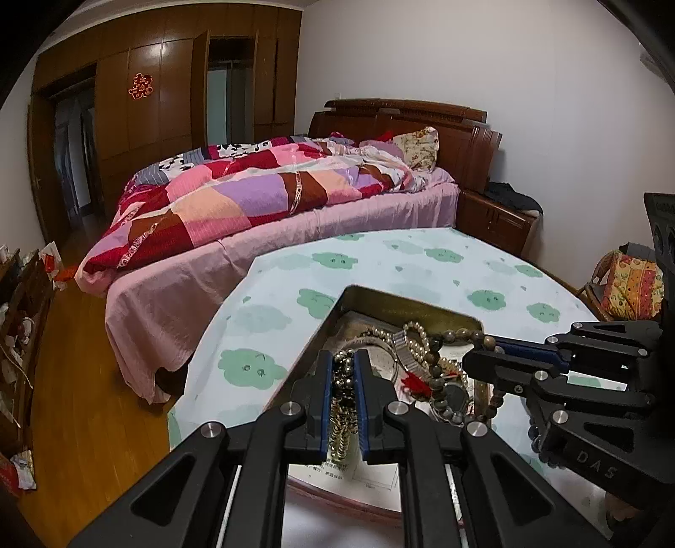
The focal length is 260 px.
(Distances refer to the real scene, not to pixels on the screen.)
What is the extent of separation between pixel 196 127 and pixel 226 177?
2.217 meters

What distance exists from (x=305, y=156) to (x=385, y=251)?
3.434 feet

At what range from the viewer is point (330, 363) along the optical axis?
10.9cm

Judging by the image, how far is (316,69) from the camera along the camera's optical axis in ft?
7.635

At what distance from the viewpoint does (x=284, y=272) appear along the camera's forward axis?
1.144ft

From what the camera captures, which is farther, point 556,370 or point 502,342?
point 502,342

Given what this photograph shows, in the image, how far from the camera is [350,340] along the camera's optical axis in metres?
0.250

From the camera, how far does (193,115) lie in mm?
2085

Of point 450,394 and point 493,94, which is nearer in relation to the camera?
point 450,394

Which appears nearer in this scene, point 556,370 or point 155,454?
point 556,370

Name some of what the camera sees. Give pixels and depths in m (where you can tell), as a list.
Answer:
- patchwork quilt (253, 198): 0.800 m
- brown wooden bead bracelet (438, 379)
- nightstand (498, 219): 1.348 m
- gold bead necklace (341, 417)
- metal tin (416, 313): 0.260 m

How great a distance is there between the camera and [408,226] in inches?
49.34

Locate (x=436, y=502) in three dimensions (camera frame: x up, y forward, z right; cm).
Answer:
(-4.7, 4.0, 2.1)

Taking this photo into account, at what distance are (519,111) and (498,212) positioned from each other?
0.835 m

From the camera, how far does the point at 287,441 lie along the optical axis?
68 millimetres

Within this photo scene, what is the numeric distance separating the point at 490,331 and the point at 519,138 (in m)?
1.825

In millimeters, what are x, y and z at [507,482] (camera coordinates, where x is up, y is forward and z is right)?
(-53, 45, 46)

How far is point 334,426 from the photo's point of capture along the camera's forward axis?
0.501ft
